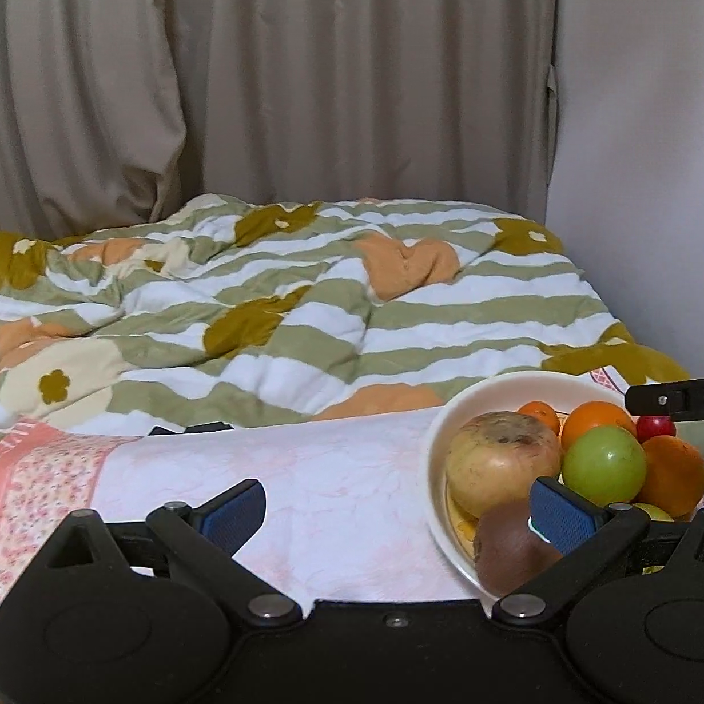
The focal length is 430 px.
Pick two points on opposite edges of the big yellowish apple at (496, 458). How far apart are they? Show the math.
Physical span ≈ 7.1 cm
Edges: (446, 481), (555, 433)
Span in pixels = sqrt((555 - 446)^2 + (481 - 433)^2) = 119 px
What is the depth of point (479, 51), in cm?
96.4
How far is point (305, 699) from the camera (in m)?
0.042
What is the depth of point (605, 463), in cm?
21.9
